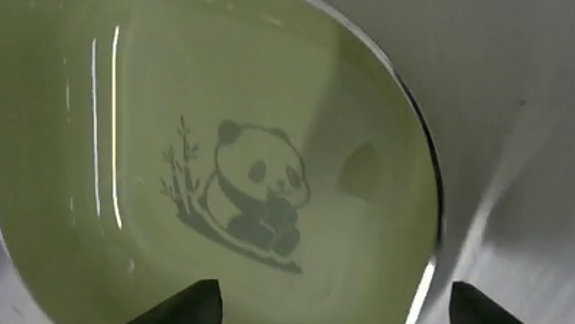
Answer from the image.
how far is the large green plate at (192, 122) off the gripper centerline, left or right?
Left: 0.046 metres.
How far forward, along the gripper's axis, is the large green plate at (192, 122) from the tips of the jaws?
0.057 metres.
